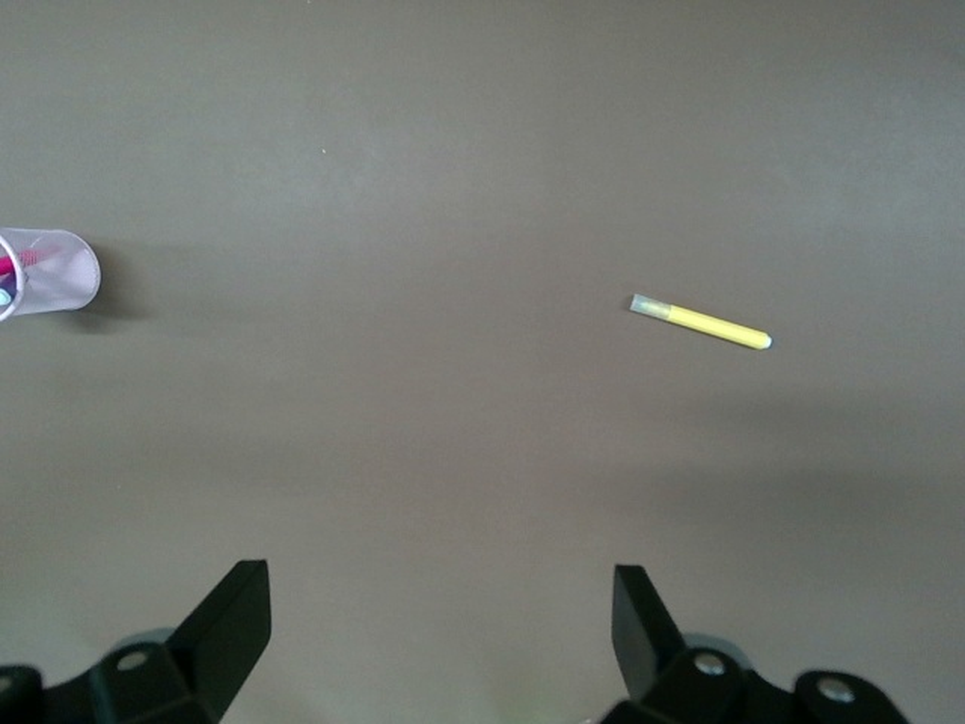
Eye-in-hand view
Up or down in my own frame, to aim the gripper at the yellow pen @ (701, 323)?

Move the gripper up.

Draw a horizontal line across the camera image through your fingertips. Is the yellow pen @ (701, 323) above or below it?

In the camera image, the yellow pen @ (701, 323) is above the fingertips.

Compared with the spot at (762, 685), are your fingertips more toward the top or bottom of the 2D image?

The fingertips are nearer the top of the 2D image than the spot at (762, 685).

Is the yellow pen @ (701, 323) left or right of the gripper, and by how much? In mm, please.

My estimate is 215 mm to the right.

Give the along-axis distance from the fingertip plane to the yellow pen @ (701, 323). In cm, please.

Roughly 38.5 cm.

